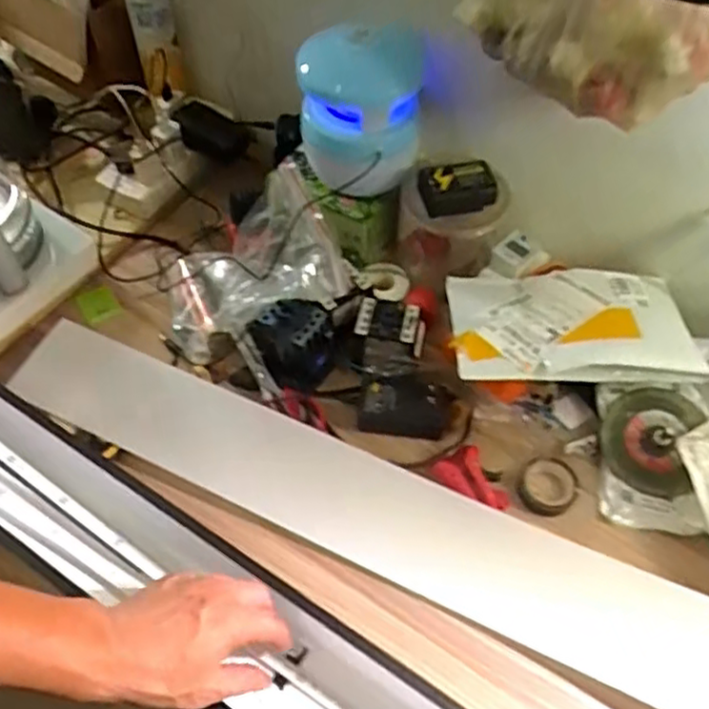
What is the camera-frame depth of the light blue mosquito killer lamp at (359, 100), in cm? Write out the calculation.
Edge pixels: (361, 23), (361, 197)
Real size parallel to the image plane: about 18.1 cm
Size in the image = 197 - 23 = 174 px
Focal length: about 690 px
Distance = focal length * real size / size in the image = 690 * 18.1 / 174 = 71.8 cm
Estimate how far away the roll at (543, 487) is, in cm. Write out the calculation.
Edge pixels: (515, 485), (579, 485)
Real size parallel to the image plane: about 6.0 cm
Size in the image = 579 - 515 = 64 px
Distance = focal length * real size / size in the image = 690 * 6.0 / 64 = 64.7 cm
